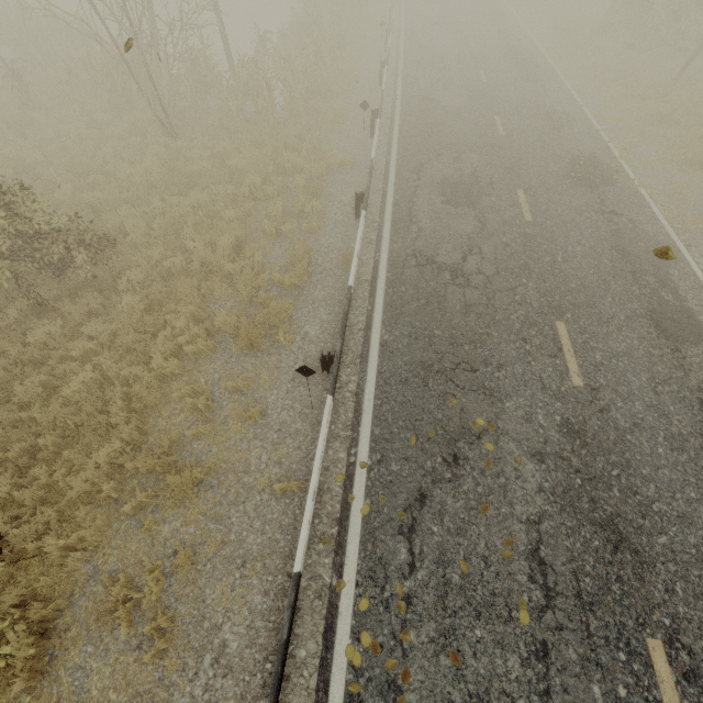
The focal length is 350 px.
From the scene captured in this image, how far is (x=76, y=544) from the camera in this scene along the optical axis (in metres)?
5.03

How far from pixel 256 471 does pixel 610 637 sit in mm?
5014

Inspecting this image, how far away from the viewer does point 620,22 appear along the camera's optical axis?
1891cm

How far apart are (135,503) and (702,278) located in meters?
12.2

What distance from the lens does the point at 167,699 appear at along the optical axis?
13.3 feet

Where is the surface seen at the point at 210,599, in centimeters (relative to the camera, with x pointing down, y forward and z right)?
(325, 462, -185)

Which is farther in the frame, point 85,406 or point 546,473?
point 85,406

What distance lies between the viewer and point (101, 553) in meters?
4.97

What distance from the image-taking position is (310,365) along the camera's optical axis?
680cm

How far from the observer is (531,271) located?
7.95m

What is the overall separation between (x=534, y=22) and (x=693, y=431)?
28.0 metres

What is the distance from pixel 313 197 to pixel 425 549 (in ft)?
30.0

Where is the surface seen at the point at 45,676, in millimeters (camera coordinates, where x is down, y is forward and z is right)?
(3889, 4211, -3665)

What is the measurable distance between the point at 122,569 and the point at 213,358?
3556 mm

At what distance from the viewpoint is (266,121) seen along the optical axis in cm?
1320

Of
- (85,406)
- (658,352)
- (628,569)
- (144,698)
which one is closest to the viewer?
(144,698)

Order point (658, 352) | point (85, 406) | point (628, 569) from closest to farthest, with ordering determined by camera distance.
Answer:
1. point (628, 569)
2. point (85, 406)
3. point (658, 352)

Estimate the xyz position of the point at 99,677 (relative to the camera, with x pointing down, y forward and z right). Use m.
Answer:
(3.87, 4.17, -2.99)

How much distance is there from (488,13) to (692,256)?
23587mm

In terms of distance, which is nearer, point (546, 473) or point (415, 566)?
point (415, 566)

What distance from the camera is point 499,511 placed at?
5.00 m

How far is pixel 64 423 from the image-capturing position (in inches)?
236
